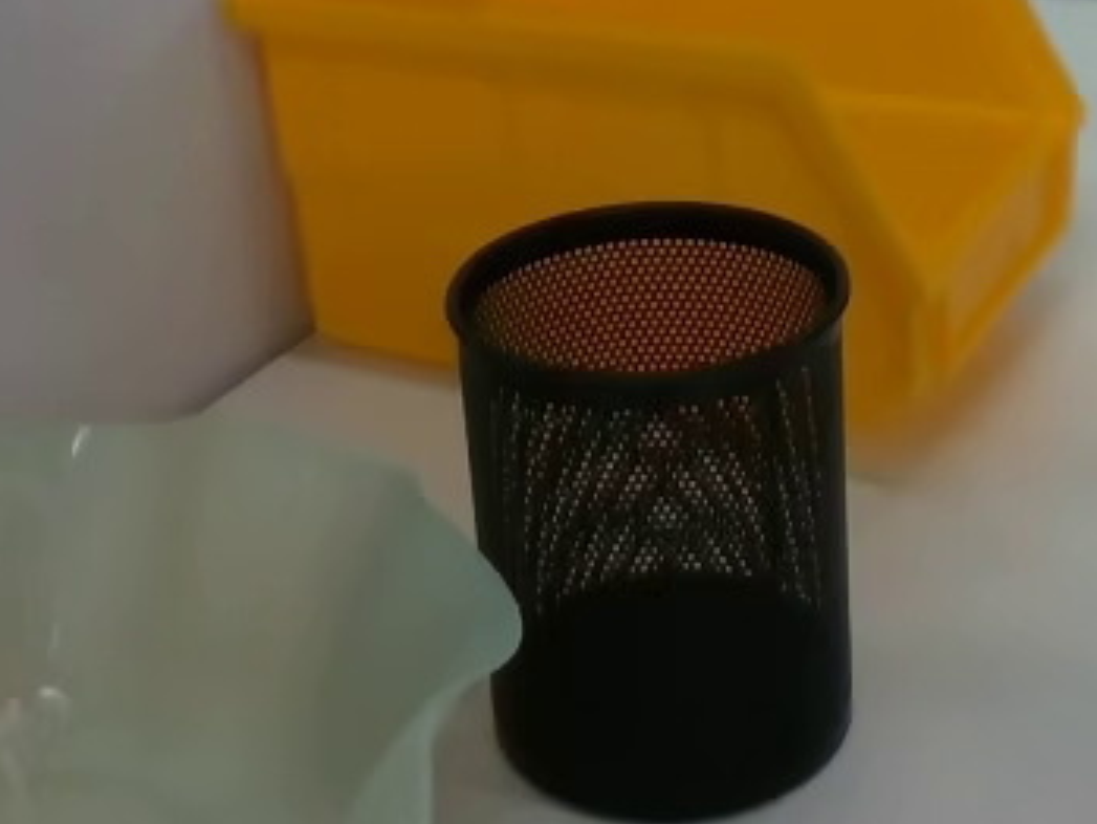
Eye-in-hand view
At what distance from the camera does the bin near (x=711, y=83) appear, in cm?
It's 48.8 centimetres away.

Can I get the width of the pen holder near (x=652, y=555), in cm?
My estimate is 7.5 centimetres.

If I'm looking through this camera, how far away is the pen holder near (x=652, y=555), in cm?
Roughly 37.4 centimetres from the viewpoint.

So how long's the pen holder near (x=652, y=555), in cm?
It's about 13.0 centimetres long.

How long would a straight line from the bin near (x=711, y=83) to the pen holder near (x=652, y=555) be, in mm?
I'd say 150 millimetres.

